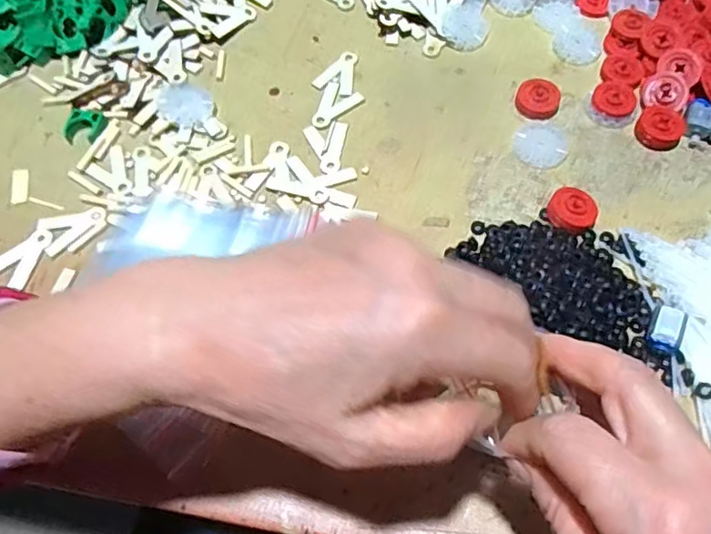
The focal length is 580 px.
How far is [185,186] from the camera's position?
1.371 feet

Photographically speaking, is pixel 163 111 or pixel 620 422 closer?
pixel 620 422

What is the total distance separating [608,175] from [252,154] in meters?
0.259

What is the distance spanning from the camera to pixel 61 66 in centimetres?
47.2

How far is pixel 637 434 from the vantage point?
0.637 feet

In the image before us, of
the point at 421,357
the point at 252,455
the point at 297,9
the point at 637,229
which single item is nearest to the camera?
the point at 421,357

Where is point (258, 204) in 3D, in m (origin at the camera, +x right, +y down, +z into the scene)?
(-0.067, -0.043, 0.411)

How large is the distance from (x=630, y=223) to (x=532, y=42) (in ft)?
0.581

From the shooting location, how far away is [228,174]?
423 mm

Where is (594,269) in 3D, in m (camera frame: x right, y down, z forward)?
(0.155, 0.001, 0.368)

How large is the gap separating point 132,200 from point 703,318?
38.5cm

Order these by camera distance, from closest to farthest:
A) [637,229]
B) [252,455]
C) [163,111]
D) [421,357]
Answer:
[421,357], [252,455], [637,229], [163,111]

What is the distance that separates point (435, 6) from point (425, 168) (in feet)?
0.496

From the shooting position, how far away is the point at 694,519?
0.165 m

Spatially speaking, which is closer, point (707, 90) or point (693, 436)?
point (693, 436)

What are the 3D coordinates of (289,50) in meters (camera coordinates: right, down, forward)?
(-0.053, -0.175, 0.477)

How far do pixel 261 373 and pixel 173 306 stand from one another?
0.038m

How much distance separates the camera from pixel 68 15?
0.472 metres

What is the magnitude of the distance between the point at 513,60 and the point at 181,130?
0.867 ft

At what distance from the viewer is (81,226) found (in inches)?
16.09

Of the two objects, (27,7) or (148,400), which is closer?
(148,400)

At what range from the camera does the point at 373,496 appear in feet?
1.077

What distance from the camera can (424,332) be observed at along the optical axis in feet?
0.597
